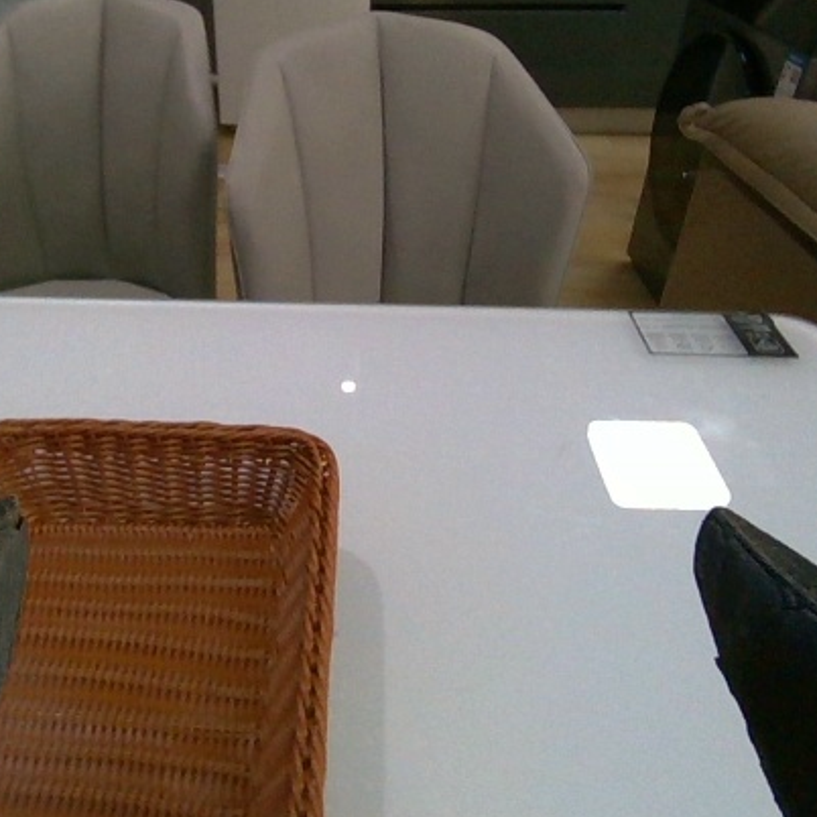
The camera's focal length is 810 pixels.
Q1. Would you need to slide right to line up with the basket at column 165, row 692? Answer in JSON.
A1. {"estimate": false}

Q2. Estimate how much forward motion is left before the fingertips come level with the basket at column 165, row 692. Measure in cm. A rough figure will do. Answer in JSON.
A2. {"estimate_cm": 21}

